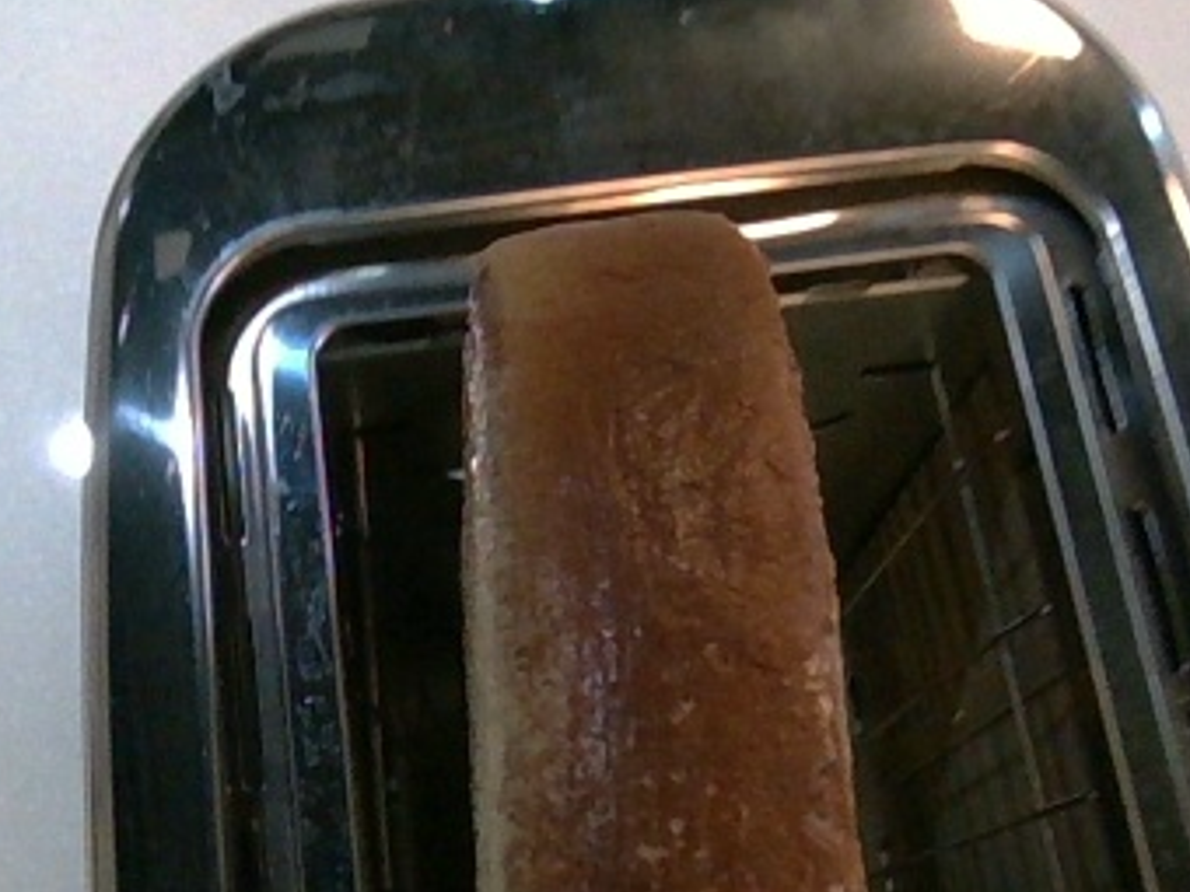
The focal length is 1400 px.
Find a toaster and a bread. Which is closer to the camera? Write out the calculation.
Toaster: at (162, 799), depth ~ 16.2 cm
Bread: at (659, 799), depth ~ 6.6 cm
Comparison: 6.6 < 16.2
Closer to the camera: bread
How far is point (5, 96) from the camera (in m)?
0.417
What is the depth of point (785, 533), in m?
0.072
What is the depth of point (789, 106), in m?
0.186
